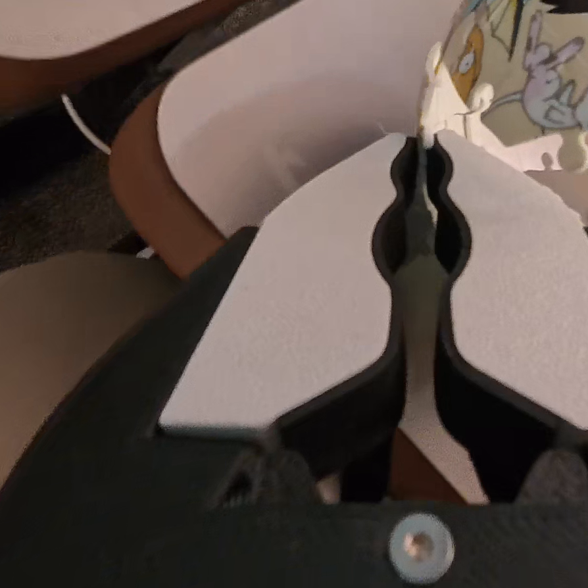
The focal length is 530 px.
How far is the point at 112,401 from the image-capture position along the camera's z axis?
0.254ft

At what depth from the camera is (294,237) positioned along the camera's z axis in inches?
3.72

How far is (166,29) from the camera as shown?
0.150 meters

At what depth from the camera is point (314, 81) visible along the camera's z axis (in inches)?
6.27

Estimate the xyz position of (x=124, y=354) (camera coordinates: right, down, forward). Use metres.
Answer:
(-0.021, 0.007, 0.083)

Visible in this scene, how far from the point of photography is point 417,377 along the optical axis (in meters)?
0.163

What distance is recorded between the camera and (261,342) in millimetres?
80

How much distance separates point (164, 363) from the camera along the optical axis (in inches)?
3.15

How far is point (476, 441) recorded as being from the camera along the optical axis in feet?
0.244

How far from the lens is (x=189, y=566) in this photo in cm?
5.8
